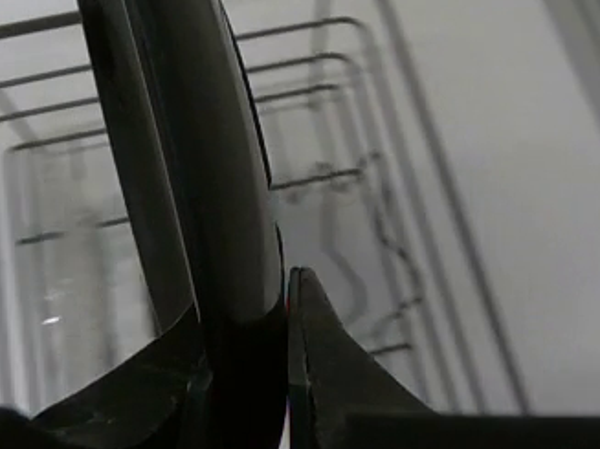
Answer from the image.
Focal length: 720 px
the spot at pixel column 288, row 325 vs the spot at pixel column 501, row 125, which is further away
spot at pixel column 501, row 125
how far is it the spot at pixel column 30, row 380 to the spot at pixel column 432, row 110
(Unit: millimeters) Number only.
299
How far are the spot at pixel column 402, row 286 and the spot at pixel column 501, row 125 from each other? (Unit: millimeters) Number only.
131
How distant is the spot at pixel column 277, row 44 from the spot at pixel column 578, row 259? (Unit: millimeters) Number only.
240
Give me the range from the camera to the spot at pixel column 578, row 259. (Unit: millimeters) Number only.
446
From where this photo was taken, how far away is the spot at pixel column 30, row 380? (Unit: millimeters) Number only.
413
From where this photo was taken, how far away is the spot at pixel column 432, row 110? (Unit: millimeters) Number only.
476
